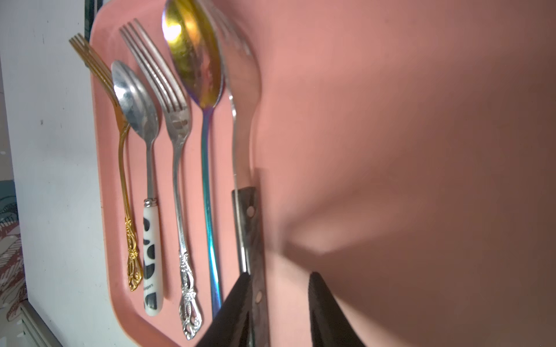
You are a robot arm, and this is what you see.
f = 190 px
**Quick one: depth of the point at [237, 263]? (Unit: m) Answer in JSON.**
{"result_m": 0.127}

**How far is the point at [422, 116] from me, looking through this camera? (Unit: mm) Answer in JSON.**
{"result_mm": 76}

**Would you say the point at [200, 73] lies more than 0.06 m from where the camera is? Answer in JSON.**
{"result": true}

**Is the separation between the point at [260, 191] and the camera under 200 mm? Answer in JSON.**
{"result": true}

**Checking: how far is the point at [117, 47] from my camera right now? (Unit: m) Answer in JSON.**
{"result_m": 0.166}

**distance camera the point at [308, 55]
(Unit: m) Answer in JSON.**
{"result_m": 0.093}

